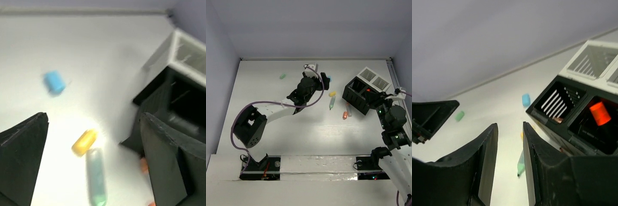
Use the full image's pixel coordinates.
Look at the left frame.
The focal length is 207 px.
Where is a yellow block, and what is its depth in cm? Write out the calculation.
Pixel: (84, 142)
Endpoints: (75, 153), (95, 130)
Size in pixels = √((95 − 75)² + (153 − 130)²) = 30 px
Real size ≈ 5.1 cm
Distance = focal length × real size ÷ size in pixels = 207 × 5.1 ÷ 30 = 35.2 cm
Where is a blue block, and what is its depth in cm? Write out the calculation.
Pixel: (54, 82)
Endpoints: (49, 72), (60, 93)
Size in pixels = √((60 − 49)² + (93 − 72)²) = 24 px
Real size ≈ 4.4 cm
Distance = focal length × real size ÷ size in pixels = 207 × 4.4 ÷ 24 = 38.0 cm
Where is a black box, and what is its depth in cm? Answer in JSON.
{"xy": [154, 102], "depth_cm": 32.2}
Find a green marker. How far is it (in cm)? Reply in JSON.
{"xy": [96, 178], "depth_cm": 33.0}
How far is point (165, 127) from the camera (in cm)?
11.0
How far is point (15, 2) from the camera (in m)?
0.462
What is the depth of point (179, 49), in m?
0.416
